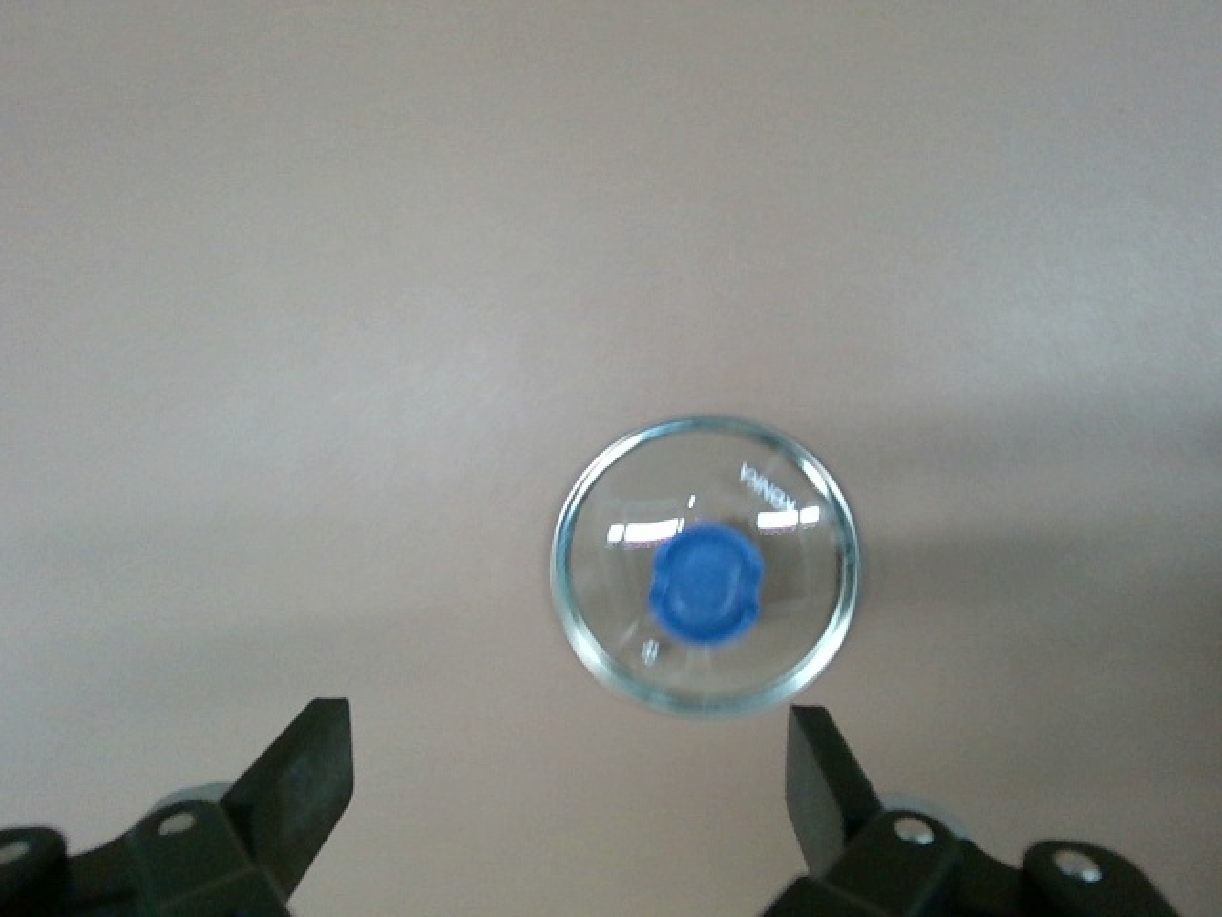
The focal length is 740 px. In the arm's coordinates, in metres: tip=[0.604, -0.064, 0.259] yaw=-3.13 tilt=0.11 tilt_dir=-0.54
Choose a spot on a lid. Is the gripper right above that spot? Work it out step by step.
Lid: at (707, 539)
Spot straight below the gripper: (644, 561)
Error right in the image ≈ 0.035 m
Error up in the image ≈ 0.019 m
Image right, in the arm's axes = (cos(yaw), sin(yaw)) = (cos(-3.13), sin(-3.13)) = (-1.000, -0.012)
Image up, in the arm's axes = (-sin(yaw), cos(yaw)) = (0.012, -1.000)
Move = error right * image right + error up * image up = 0.035 * (-1.000, -0.012) + 0.019 * (0.012, -1.000) = (-0.035, -0.019) m
New position = tip + move = (0.604, -0.064) + (-0.035, -0.019) = (0.569, -0.083) m
Length of the move = sqrt((-0.035)^2 + (-0.019)^2) = 0.040 m
Lined up (within 0.02 m)? 0.040 >= 0.02, so no
